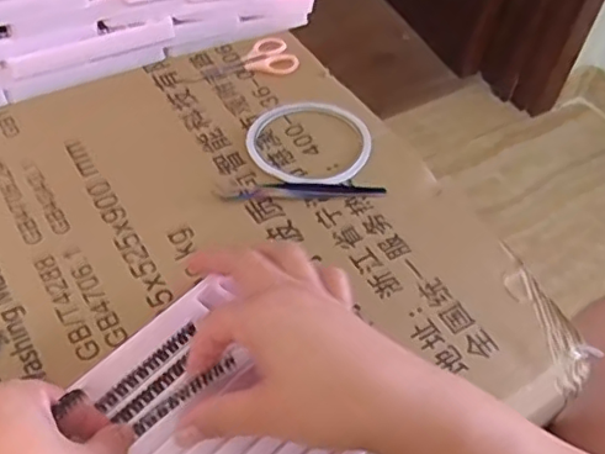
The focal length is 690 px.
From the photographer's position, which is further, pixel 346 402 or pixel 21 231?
pixel 21 231

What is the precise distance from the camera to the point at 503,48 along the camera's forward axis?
1.469 m

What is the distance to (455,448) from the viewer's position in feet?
1.041

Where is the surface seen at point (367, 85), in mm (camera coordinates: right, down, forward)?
(153, -330, 1635)

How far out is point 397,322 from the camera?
0.442m

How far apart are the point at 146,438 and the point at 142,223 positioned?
6.33 inches

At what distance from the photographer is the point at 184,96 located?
56.8 cm

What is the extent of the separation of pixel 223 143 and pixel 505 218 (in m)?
0.888

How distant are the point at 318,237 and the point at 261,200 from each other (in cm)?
5.1

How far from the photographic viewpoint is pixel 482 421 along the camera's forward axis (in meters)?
0.328

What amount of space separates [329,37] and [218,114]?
152.3cm

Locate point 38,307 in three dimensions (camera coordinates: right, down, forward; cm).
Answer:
(-16.6, 5.1, 43.1)

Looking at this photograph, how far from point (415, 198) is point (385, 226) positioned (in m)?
0.038

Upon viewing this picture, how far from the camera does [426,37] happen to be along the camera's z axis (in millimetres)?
1641

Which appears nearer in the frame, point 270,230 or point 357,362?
point 357,362

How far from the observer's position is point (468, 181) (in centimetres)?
134.0

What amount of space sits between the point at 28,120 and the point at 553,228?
992 millimetres

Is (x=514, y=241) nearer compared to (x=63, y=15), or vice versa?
(x=63, y=15)

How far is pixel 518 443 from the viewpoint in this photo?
0.325 metres

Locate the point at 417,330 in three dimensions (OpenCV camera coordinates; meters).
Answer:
(0.073, 0.065, 0.439)

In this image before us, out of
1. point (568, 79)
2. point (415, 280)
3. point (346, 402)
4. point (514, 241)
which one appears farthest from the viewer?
point (568, 79)

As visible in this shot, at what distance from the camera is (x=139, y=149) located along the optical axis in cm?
52.5

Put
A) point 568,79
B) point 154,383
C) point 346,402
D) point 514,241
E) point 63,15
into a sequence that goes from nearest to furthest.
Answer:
point 346,402
point 154,383
point 63,15
point 514,241
point 568,79
